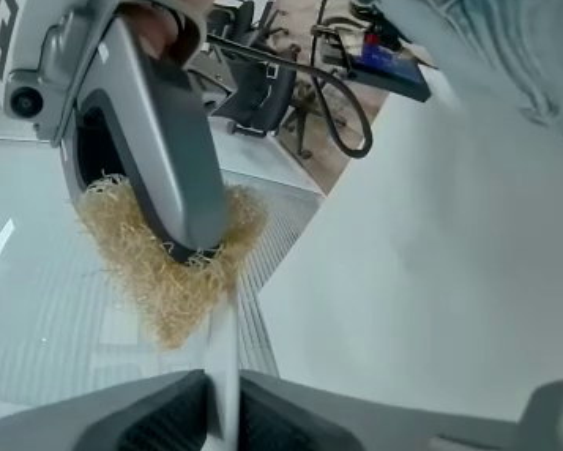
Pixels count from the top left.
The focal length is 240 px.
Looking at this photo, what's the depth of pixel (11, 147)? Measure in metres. 0.629 m
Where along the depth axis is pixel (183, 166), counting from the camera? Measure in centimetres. 8.0 cm
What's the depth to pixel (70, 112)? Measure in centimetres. 9.3 cm
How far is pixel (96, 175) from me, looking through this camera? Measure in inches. 3.8 in
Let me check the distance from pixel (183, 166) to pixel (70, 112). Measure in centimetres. 8.9 cm
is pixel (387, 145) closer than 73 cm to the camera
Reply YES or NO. YES
